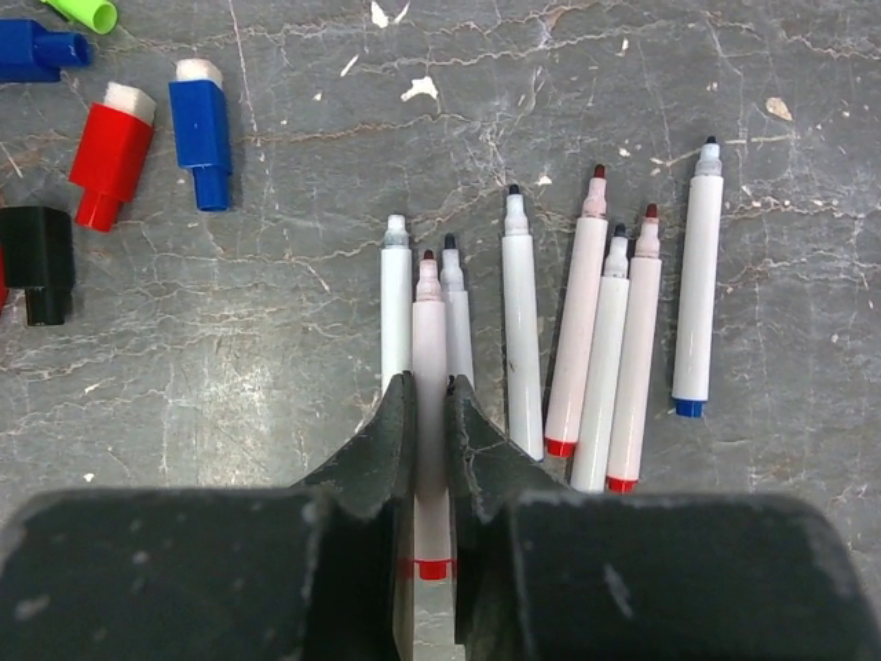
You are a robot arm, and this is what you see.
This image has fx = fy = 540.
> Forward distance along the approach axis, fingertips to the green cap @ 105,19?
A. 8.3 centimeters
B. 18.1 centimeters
A
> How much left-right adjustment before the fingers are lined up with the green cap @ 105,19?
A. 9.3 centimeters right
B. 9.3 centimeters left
B
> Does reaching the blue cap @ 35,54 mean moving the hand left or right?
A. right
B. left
B
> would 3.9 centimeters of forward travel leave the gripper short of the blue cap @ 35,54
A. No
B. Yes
B
